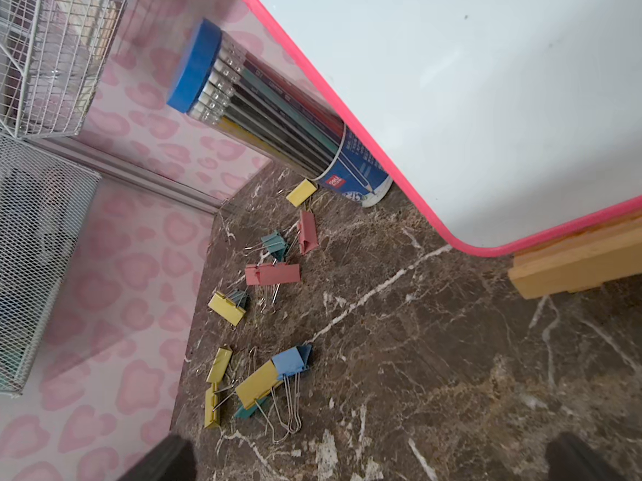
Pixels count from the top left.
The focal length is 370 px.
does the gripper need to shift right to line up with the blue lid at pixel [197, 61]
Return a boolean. false
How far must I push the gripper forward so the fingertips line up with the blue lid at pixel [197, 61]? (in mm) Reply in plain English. The fingertips would draw level with the blue lid at pixel [197, 61] after a forward move of 223 mm.
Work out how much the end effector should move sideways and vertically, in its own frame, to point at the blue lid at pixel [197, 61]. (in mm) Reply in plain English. To center the blue lid at pixel [197, 61] on the tool axis, the gripper moves 119 mm left and 81 mm up.
